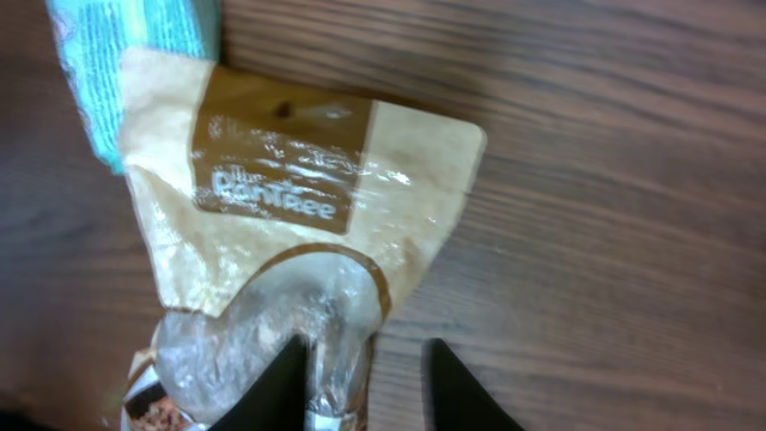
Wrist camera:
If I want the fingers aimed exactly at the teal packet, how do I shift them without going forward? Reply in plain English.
118 millimeters to the left and 76 millimeters up to line up with the teal packet.
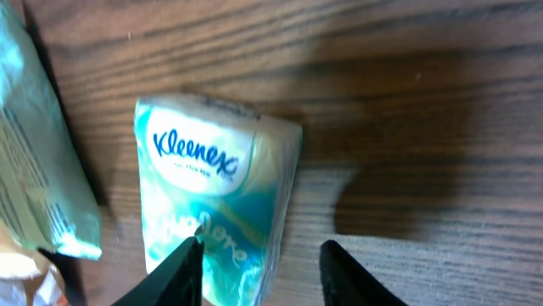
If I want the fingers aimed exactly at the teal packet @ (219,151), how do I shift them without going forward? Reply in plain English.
14 millimeters to the left and 38 millimeters up to line up with the teal packet @ (219,151).
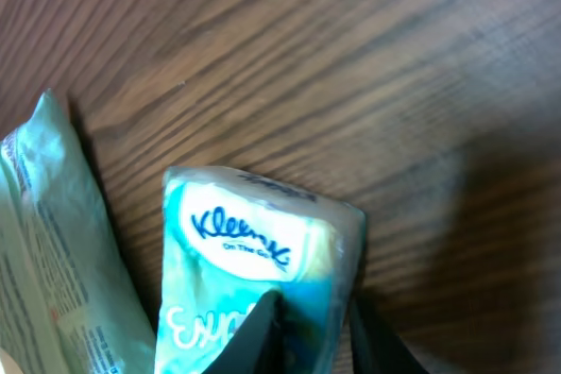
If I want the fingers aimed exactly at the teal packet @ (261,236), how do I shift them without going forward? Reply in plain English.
16 millimeters to the left and 24 millimeters up to line up with the teal packet @ (261,236).
